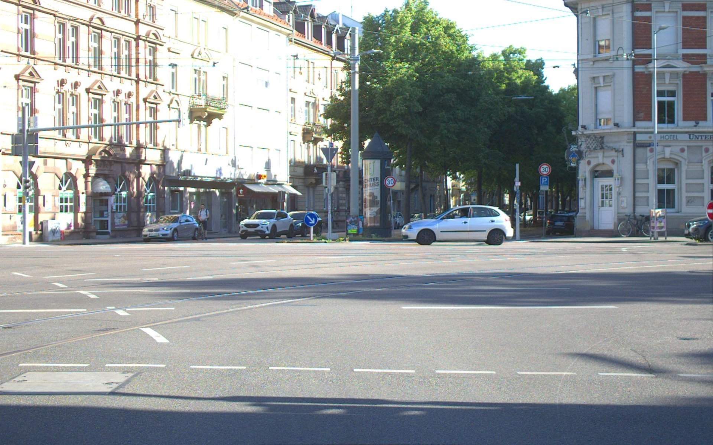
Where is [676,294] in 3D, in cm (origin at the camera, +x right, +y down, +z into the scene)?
(496, 117, 1961)

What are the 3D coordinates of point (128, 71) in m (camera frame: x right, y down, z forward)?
(-12.67, -8.19, 71.53)

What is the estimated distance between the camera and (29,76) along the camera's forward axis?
199ft

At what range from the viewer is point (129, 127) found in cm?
7170

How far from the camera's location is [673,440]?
813cm

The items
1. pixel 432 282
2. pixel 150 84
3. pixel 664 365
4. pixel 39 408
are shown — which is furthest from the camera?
pixel 150 84

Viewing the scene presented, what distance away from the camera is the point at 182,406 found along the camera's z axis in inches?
349

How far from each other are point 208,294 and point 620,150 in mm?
42148

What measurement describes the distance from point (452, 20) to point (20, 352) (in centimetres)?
5949

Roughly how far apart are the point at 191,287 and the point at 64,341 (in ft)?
25.0

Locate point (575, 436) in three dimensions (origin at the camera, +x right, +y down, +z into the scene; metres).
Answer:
(1.45, 1.42, 8.31)

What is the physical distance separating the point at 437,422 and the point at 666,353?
15.1 feet

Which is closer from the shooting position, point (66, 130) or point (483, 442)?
point (483, 442)

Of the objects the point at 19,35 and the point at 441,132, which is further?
the point at 441,132

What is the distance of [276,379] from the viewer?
33.6ft

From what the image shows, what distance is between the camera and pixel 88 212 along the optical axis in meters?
67.1

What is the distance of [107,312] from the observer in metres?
16.0

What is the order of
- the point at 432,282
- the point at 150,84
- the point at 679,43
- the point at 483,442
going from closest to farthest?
1. the point at 483,442
2. the point at 432,282
3. the point at 679,43
4. the point at 150,84

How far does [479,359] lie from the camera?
39.2 feet

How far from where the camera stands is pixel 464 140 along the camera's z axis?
244 ft

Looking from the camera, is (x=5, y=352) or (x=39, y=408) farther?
(x=5, y=352)

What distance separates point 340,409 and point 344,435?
1.05 m

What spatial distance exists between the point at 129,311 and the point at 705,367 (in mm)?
7605
